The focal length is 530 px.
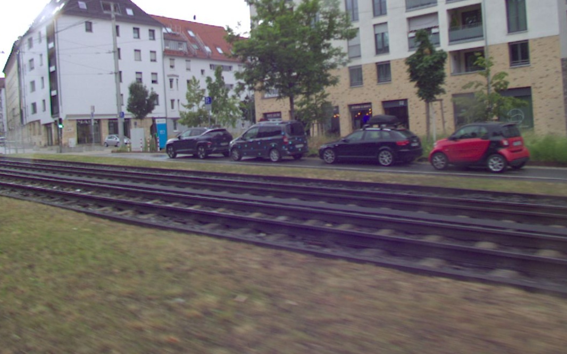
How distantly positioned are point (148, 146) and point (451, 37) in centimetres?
2281

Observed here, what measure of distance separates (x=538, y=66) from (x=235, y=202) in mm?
30631

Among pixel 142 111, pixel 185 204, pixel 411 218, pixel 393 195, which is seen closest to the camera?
pixel 411 218

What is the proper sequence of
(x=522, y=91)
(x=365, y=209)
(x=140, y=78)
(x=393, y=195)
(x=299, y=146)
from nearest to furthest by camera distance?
(x=365, y=209), (x=393, y=195), (x=299, y=146), (x=522, y=91), (x=140, y=78)

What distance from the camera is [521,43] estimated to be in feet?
116

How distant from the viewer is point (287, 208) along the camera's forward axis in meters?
9.58

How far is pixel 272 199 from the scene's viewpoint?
10.8m

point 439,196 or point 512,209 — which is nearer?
point 512,209

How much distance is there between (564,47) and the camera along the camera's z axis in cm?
3380

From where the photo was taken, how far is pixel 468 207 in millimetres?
10050

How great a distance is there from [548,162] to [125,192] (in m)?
14.0

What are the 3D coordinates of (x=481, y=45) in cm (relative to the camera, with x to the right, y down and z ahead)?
(1335, -869, 3659)

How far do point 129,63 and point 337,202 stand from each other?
6628 centimetres

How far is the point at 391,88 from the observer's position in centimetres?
4057

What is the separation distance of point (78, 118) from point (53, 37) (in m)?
10.7

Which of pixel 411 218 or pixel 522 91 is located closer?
pixel 411 218

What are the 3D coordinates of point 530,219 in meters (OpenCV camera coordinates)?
(3.53, 0.57, 8.03)

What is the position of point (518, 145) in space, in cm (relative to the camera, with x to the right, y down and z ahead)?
(725, -99, 1714)

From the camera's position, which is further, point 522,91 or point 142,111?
point 142,111

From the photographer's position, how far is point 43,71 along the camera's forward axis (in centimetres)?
6850

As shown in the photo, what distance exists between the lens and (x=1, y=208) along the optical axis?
28.2ft

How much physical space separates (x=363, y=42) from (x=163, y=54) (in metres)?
41.9

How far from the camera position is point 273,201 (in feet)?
33.1
